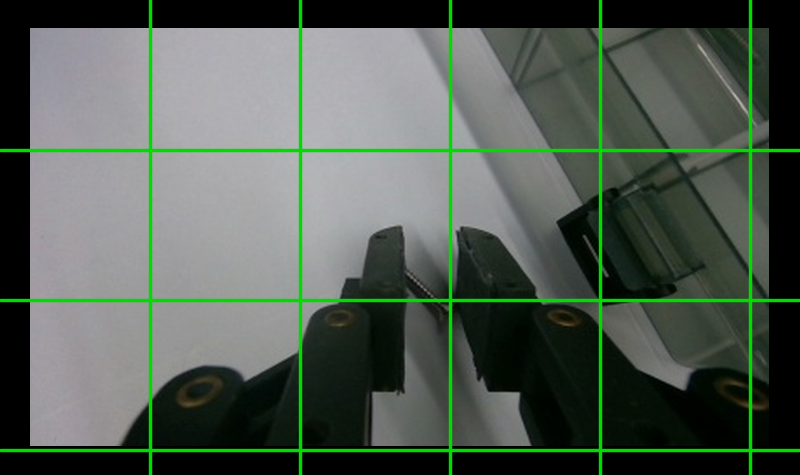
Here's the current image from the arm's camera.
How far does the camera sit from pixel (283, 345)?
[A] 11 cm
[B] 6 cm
A
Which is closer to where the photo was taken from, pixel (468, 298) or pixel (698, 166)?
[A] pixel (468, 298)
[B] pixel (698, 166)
A
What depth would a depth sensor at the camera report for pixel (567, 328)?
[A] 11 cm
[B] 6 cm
B
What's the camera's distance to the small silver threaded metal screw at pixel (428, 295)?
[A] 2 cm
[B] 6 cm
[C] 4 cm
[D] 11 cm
D
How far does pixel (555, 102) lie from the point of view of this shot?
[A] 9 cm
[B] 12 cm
B
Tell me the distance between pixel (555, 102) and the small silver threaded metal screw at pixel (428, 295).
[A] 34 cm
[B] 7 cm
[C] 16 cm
B
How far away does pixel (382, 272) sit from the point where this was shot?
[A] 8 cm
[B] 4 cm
A
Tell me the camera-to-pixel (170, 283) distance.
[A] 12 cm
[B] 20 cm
A
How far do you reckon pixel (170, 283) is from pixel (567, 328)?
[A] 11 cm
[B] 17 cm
A
